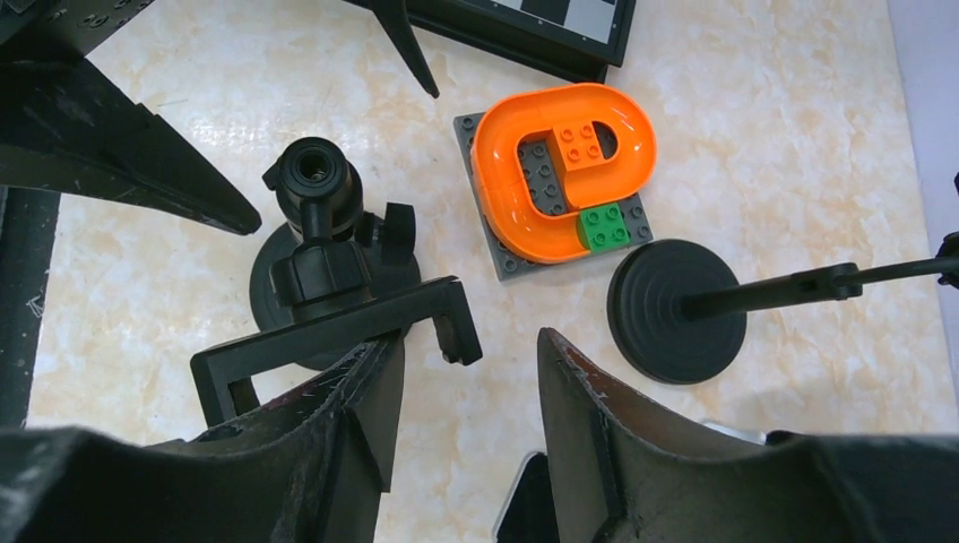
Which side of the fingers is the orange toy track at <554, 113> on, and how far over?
0.061 meters right
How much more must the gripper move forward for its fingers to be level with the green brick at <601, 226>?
0.174 meters
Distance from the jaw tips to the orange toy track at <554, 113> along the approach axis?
0.250 meters
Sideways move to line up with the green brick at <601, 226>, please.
0.092 meters right
